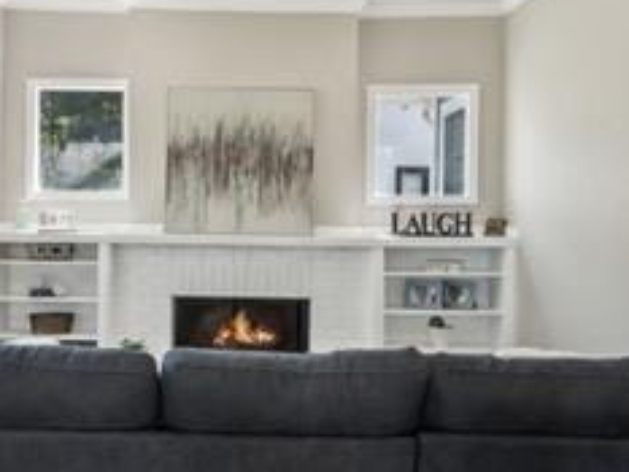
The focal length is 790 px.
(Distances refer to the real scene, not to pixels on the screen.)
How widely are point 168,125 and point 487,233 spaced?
98.3 inches

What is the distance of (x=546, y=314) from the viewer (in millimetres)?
5423

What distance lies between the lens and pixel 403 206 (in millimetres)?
6200

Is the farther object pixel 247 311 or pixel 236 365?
pixel 247 311

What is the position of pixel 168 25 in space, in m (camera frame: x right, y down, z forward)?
(-1.13, -1.62, 5.91)

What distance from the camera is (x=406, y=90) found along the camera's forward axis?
6.21 m

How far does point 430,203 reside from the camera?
6.22 metres

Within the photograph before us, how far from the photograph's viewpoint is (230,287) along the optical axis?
5762 mm

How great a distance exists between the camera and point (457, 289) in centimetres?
607

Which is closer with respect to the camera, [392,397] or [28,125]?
[392,397]

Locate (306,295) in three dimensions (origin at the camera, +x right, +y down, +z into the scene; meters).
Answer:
(-0.08, 0.42, 5.82)

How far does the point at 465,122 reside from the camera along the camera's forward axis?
6246mm

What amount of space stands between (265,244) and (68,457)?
12.1 feet

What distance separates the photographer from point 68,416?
2120 mm

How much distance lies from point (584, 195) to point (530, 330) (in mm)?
1359

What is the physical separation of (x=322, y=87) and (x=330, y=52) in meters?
0.27

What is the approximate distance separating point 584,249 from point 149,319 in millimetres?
2954

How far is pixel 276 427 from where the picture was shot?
2170 mm

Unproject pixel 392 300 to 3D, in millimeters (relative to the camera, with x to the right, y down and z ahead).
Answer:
(555, 471, 6065)

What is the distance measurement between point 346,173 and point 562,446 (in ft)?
13.2
